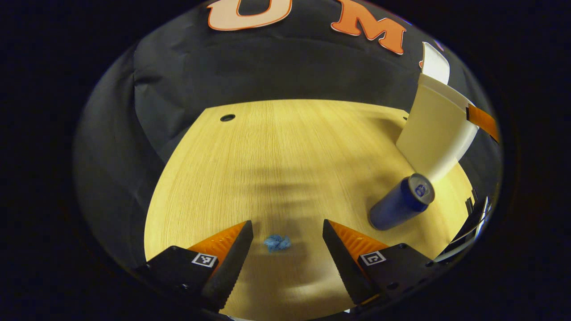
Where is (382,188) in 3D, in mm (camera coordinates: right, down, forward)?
(183, 54, 220)

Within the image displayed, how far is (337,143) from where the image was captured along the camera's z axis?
1.011 ft

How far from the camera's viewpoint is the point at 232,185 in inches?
8.78

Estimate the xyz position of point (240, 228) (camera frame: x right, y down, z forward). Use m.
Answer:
(-0.045, 0.074, 0.124)

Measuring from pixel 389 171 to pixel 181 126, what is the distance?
646mm

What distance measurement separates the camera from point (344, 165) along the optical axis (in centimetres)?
26.0

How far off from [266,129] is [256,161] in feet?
0.40

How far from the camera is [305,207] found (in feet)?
0.65

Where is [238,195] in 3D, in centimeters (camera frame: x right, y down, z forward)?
(-7.4, 5.7, 21.0)

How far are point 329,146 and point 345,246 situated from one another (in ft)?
0.81

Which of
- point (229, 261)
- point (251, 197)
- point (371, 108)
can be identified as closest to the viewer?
point (229, 261)

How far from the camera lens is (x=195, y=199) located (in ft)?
0.64

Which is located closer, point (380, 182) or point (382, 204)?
point (382, 204)

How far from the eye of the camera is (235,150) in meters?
0.28

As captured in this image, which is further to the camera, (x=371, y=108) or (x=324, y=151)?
(x=371, y=108)

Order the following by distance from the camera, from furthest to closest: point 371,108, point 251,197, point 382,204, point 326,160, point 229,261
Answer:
point 371,108, point 326,160, point 251,197, point 382,204, point 229,261

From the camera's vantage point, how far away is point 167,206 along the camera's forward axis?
0.581ft

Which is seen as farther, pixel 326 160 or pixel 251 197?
pixel 326 160

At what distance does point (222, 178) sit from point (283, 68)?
1.358ft

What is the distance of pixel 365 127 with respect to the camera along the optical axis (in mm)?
369

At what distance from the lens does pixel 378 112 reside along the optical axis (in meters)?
0.47

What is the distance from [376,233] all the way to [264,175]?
0.21 metres

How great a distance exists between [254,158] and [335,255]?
0.746ft
